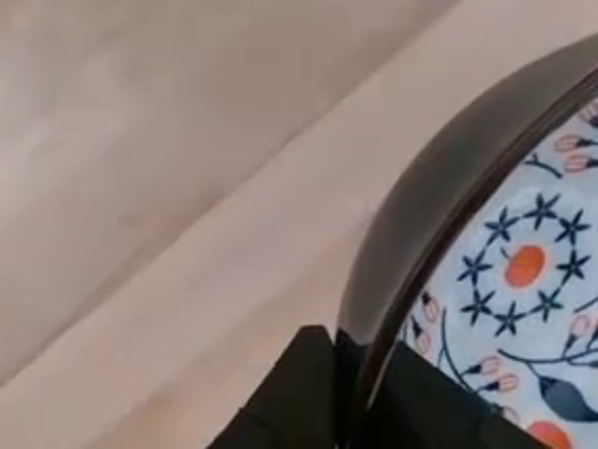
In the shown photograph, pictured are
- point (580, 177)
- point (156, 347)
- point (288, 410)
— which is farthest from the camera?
point (156, 347)

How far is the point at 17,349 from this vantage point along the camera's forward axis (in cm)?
25.0

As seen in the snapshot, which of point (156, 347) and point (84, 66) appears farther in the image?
point (156, 347)

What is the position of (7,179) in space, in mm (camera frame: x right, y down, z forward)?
(-96, -15, 223)

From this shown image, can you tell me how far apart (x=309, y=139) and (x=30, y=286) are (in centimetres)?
11.3

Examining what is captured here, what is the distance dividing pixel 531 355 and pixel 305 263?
0.436 ft

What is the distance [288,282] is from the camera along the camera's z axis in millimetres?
272

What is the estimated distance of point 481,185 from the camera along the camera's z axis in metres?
0.085

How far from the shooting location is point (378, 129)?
25.5 centimetres

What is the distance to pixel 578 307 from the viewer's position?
5.87 inches

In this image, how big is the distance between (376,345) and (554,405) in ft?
0.262

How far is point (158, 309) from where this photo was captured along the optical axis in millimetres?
260

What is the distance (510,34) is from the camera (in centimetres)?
25.4

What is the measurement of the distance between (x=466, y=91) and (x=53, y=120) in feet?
0.489

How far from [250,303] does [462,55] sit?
0.124 metres

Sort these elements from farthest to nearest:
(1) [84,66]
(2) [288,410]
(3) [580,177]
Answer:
(1) [84,66]
(3) [580,177]
(2) [288,410]

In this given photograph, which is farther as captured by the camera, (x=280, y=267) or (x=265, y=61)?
(x=280, y=267)

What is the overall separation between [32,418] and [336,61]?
181 millimetres

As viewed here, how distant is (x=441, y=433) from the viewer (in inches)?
2.76

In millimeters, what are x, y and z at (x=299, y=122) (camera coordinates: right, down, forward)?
(0, -36, 244)

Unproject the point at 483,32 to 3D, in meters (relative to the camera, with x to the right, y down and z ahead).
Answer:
(0.067, -0.070, 0.251)

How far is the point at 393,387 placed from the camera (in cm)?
8.3

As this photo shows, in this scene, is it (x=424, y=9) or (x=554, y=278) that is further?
(x=424, y=9)
